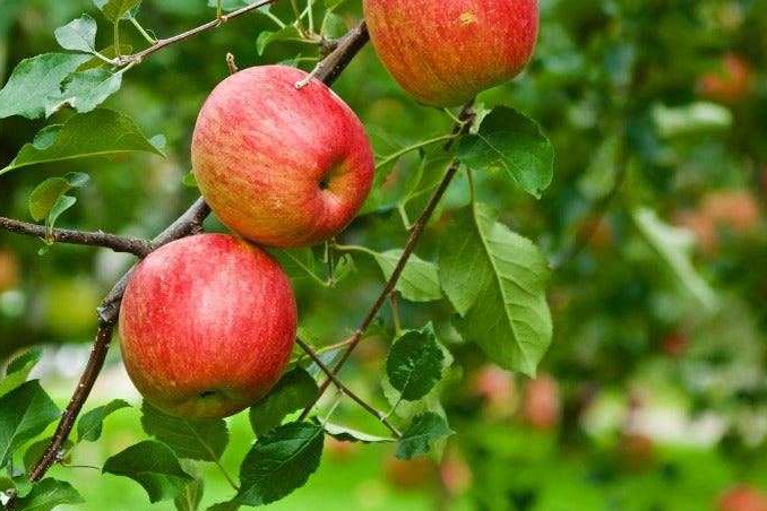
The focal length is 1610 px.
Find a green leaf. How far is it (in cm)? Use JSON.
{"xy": [497, 289], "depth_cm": 72.6}
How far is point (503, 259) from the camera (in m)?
0.728
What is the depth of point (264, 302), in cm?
62.5
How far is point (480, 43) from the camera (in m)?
0.637
